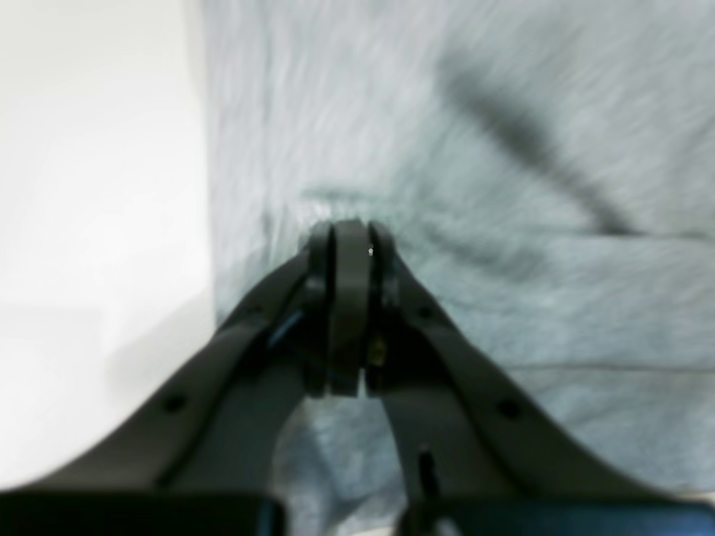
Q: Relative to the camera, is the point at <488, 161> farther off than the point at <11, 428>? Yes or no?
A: yes
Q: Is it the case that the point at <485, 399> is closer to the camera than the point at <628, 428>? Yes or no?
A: yes
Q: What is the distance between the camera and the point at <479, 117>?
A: 15.7 centimetres
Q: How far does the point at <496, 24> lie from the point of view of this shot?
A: 15.7 centimetres
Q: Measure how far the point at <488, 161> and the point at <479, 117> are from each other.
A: 1.7 centimetres
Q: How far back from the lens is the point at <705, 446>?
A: 19.0 centimetres
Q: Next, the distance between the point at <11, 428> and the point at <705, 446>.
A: 28.2 centimetres
